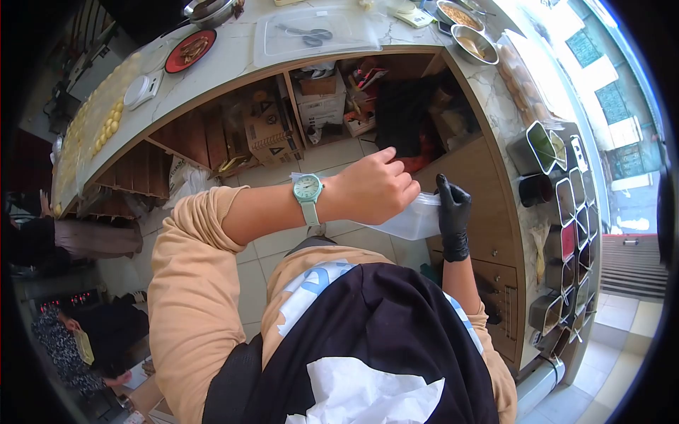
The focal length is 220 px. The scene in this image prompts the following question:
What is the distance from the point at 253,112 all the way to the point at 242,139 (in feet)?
0.454

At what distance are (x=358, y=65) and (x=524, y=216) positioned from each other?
1.060 metres

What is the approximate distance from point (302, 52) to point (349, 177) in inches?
18.73

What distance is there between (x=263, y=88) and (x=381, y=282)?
1.014 meters

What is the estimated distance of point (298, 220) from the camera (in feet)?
0.799

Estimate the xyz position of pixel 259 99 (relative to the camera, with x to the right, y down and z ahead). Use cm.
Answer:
(-36.6, -53.1, 84.8)

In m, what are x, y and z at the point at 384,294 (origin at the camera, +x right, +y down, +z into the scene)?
(0.051, 0.089, 0.233)

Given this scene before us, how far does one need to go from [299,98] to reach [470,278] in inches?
38.59

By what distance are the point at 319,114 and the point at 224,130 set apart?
513 millimetres

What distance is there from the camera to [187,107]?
1.661ft

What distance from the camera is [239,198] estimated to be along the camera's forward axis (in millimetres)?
228

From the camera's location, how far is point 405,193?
255 mm

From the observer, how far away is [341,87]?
900mm

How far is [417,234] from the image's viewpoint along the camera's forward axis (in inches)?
12.07

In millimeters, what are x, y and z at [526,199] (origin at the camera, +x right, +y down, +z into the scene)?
(558, -51, 477)

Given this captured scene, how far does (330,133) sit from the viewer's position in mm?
1244

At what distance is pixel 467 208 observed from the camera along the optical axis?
304 millimetres

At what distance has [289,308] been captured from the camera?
0.197 metres
